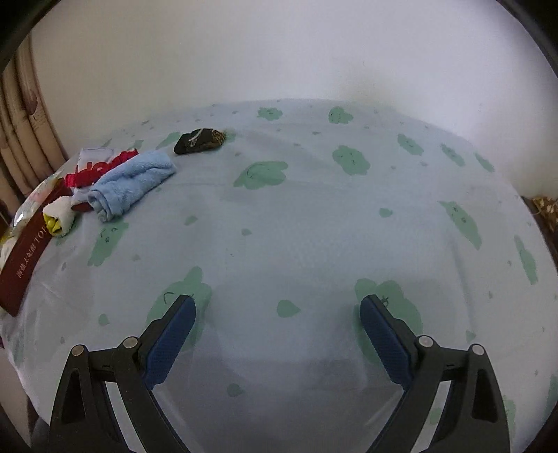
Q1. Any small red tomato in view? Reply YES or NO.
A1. NO.

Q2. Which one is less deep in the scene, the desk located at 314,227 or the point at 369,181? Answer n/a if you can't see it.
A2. desk located at 314,227

